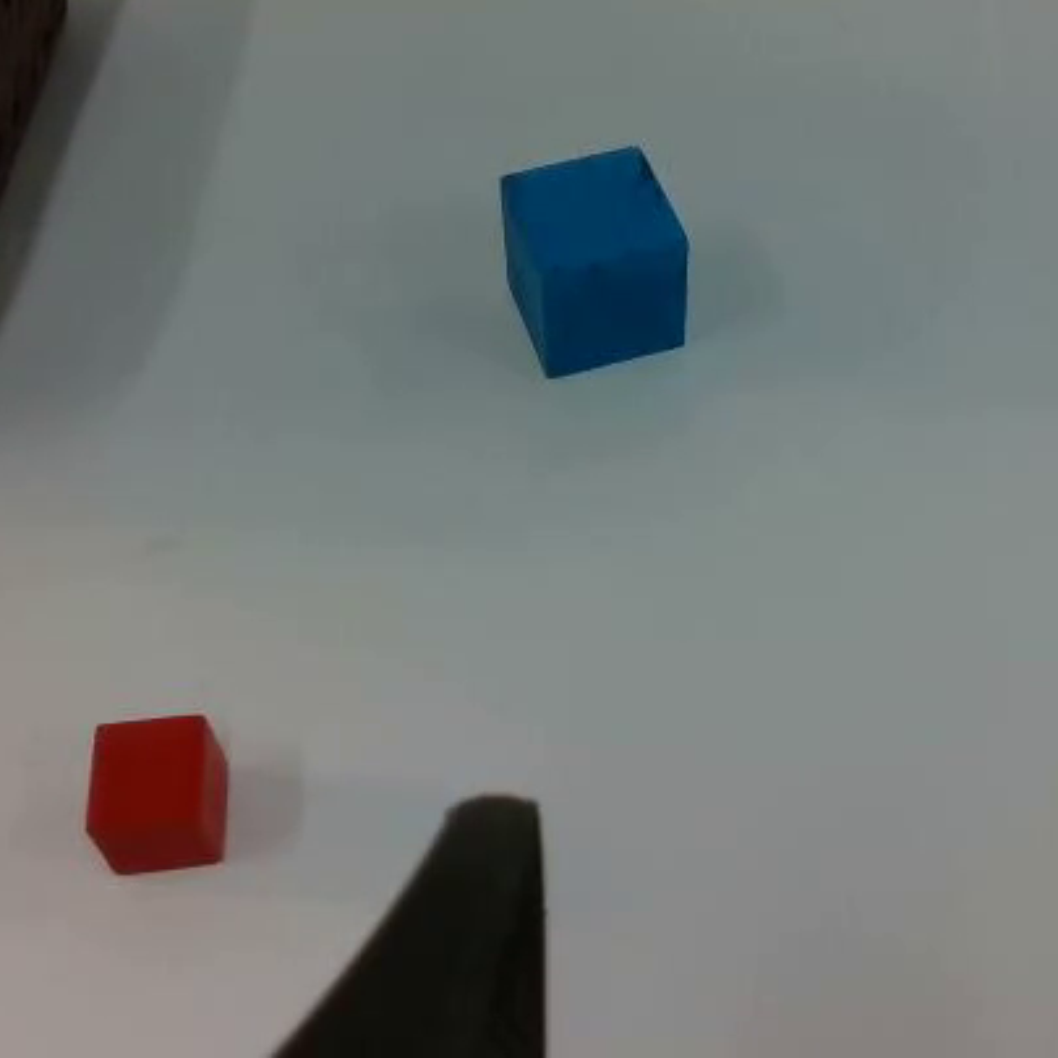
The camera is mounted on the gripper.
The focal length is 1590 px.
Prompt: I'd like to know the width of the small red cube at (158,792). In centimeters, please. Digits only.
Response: 3.6

